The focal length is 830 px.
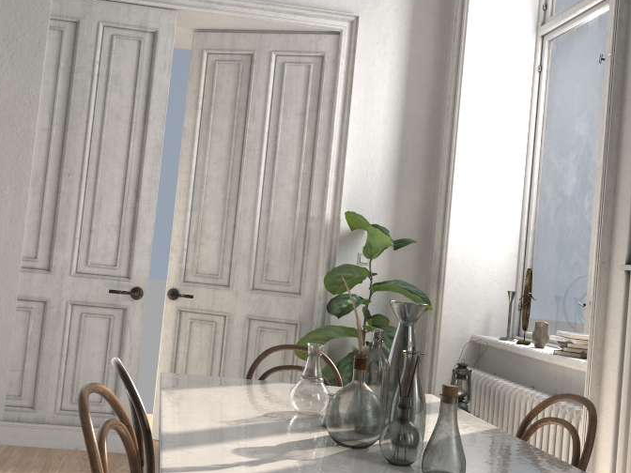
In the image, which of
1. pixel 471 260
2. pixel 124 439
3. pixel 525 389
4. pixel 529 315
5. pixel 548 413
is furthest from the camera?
pixel 471 260

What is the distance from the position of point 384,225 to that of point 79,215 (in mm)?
1958

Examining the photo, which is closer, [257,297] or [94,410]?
[94,410]

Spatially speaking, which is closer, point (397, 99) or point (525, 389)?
point (525, 389)

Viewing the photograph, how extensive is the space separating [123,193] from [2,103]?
93 centimetres

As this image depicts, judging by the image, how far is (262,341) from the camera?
5473 mm

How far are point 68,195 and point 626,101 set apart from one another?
3.32 m

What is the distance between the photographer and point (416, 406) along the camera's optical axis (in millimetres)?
2261

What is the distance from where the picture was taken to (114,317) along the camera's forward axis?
17.0ft

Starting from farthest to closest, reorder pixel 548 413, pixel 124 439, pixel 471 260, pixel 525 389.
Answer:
pixel 471 260
pixel 525 389
pixel 548 413
pixel 124 439

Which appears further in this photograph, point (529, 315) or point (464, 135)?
point (464, 135)

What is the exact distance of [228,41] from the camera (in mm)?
5639

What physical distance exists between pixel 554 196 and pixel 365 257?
116cm

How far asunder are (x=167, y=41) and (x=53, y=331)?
197cm

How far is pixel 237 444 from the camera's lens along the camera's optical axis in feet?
6.82

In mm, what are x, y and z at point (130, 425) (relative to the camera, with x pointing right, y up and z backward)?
(-463, -472, -2063)

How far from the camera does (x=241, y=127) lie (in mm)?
5601

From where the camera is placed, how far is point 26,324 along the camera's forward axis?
16.7ft

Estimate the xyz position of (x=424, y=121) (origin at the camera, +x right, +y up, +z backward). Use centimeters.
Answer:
(72, 76, -555)

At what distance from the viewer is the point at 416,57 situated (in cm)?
555

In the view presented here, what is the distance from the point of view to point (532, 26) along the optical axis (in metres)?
5.31

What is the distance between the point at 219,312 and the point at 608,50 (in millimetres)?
2852

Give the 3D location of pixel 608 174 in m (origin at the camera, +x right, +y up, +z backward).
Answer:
(1.15, 0.25, -3.32)
